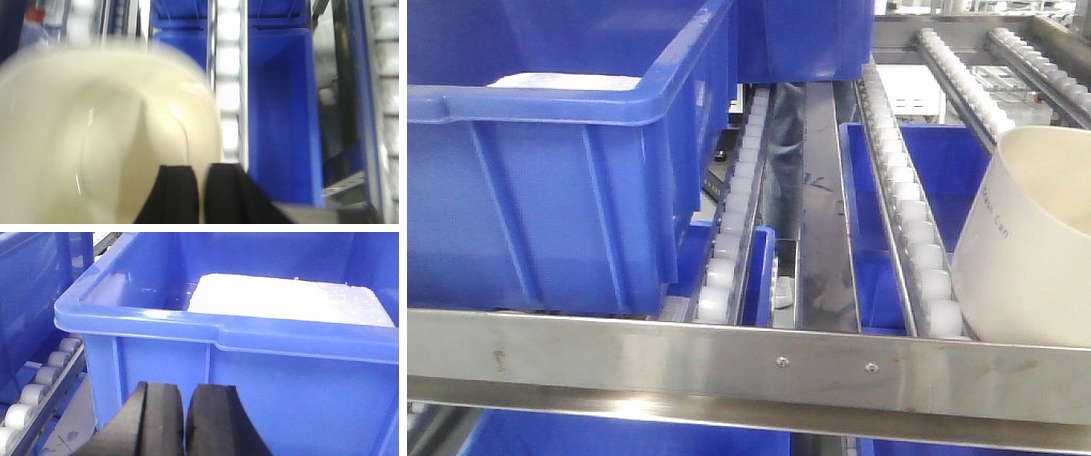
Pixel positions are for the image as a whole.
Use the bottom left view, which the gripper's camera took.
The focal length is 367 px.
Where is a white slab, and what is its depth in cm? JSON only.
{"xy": [288, 300], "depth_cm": 48.9}
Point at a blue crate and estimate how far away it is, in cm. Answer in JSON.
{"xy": [259, 366], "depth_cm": 26.2}
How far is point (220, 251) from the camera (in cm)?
67.7
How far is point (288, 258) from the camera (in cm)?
66.3
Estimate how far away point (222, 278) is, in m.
0.559
